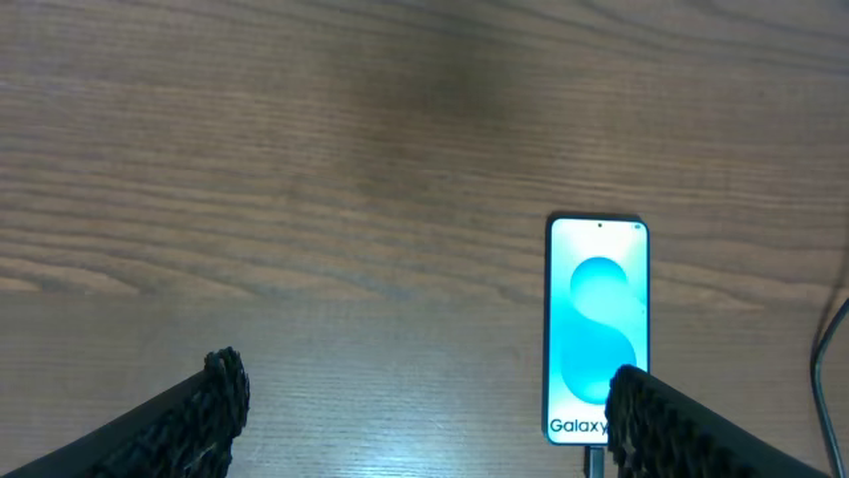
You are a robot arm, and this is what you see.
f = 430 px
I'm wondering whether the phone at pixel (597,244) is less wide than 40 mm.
No
